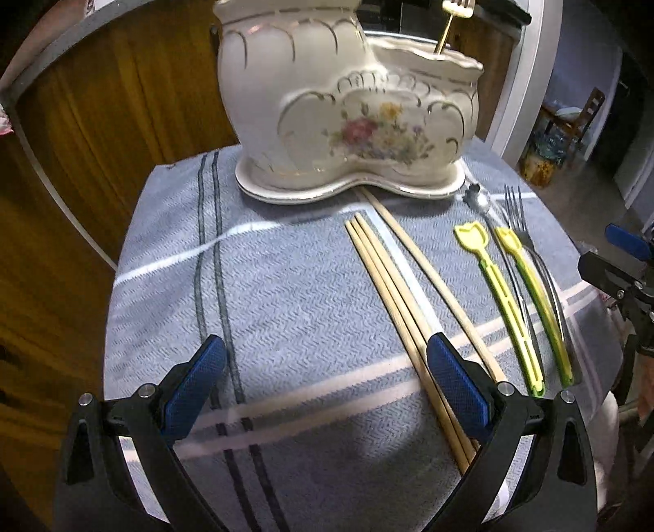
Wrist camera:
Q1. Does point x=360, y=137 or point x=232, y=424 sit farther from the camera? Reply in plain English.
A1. It would be point x=360, y=137.

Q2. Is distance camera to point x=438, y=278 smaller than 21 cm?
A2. yes

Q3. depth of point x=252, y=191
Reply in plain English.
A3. It's about 16.4 cm away.

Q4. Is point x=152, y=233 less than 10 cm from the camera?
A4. no

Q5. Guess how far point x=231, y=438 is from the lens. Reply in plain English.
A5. 10.1 cm, roughly.

